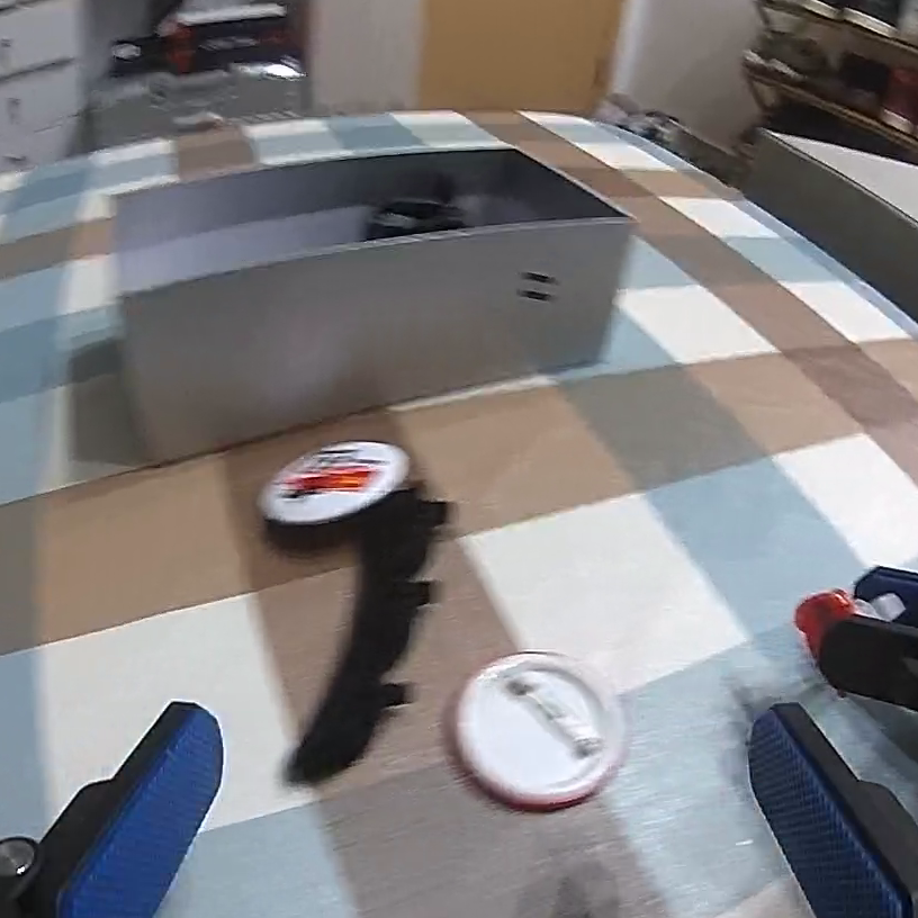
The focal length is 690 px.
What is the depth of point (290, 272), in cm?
18.6
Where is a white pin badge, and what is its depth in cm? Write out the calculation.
Location: (539, 745)
Endpoints: (476, 673), (600, 791)
Size in pixels = √((600 − 476)² + (791 − 673)²) = 171 px
Physical size ≈ 4.2 cm
Depth = focal length × physical size / size in pixels = 690 × 4.2 / 171 = 16.9 cm
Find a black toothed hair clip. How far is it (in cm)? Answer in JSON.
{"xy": [376, 636], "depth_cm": 16.8}
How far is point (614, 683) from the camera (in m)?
0.176
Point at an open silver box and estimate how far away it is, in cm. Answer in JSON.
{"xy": [370, 332], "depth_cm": 21.5}
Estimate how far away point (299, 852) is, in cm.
13.7
